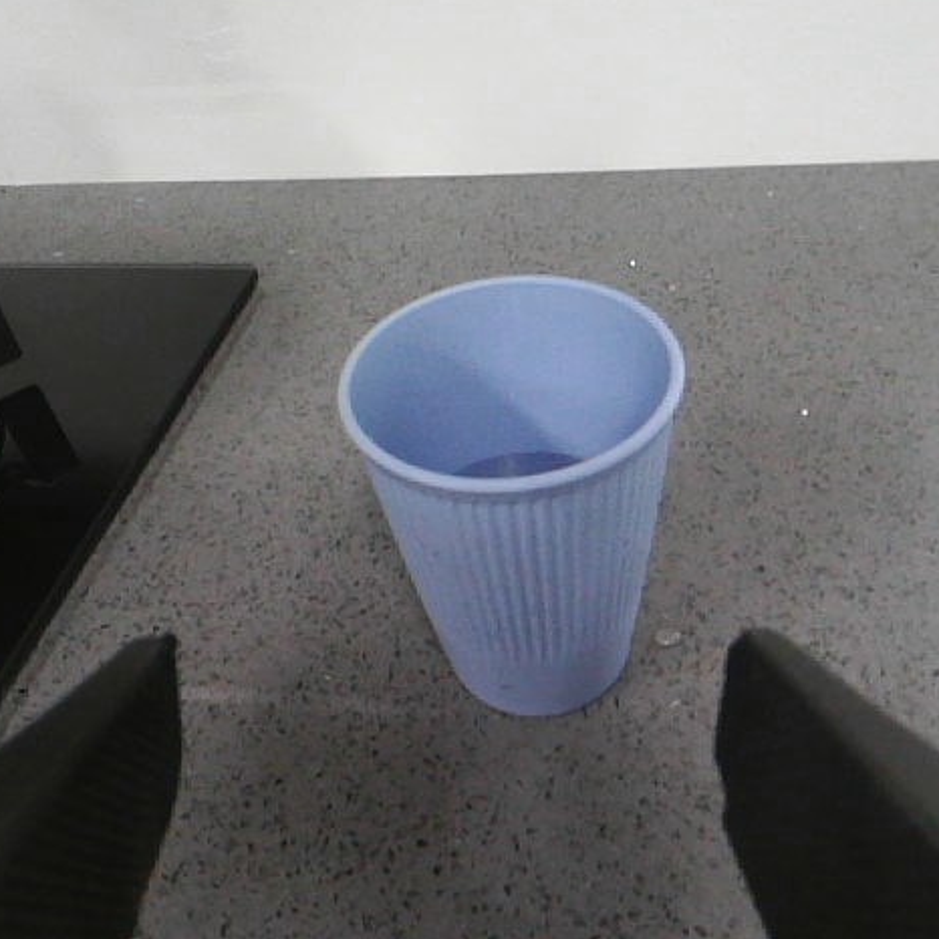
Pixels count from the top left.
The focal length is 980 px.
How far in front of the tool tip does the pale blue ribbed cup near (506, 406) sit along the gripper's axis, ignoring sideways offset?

0.17 m

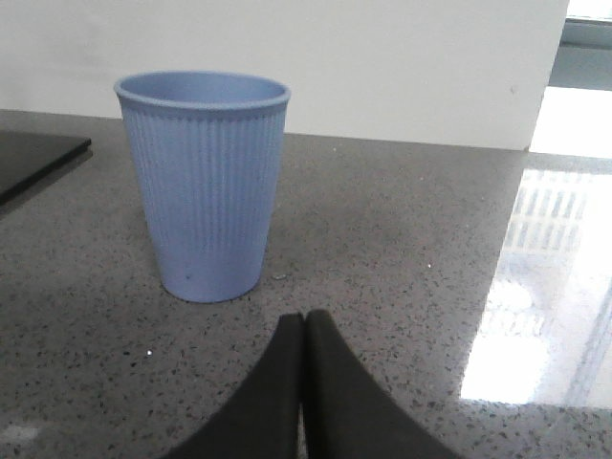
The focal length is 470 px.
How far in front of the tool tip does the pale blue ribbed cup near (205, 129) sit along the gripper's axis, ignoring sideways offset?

0.10 m

